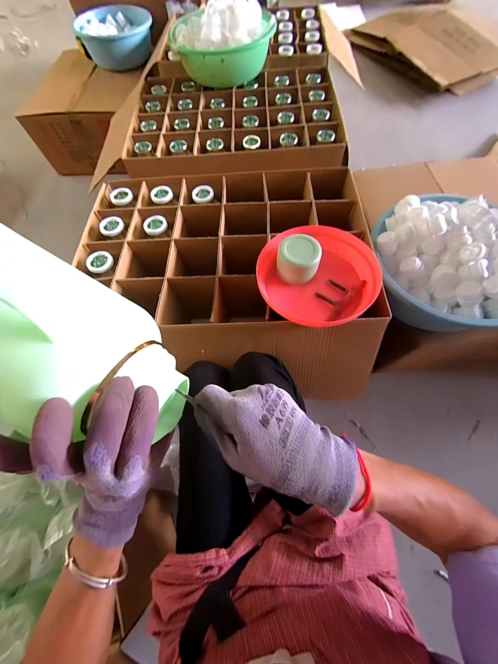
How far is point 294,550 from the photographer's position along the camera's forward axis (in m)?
0.37

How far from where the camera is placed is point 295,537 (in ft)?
1.28

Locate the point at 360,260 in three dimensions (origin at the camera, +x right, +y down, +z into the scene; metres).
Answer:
(0.231, -0.147, 0.507)

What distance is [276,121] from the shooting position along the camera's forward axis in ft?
2.73

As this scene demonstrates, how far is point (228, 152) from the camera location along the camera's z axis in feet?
2.53

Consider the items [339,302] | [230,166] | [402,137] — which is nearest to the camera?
[339,302]

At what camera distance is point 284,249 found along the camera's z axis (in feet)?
1.58

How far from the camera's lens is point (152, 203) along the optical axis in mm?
697

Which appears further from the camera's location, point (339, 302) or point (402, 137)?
point (402, 137)

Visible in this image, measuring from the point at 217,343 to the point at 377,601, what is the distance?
45.8cm

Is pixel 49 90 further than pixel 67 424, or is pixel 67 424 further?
pixel 49 90

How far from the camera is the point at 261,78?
3.056ft

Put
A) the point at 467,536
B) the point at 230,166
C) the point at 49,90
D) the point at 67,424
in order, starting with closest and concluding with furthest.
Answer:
the point at 67,424 < the point at 467,536 < the point at 230,166 < the point at 49,90

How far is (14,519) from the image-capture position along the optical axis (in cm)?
51.5

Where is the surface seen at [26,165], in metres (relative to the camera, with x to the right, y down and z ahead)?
(-1.348, -1.008, 1.490)

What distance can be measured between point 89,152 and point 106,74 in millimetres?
396

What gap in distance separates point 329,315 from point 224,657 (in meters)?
0.47

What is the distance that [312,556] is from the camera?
362 mm

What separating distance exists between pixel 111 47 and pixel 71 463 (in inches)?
73.59

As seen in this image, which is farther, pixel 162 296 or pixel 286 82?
pixel 286 82

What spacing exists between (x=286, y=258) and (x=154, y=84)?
3.354 ft

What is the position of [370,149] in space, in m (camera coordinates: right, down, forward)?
(0.806, -1.208, 1.626)

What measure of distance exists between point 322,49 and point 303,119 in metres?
0.54
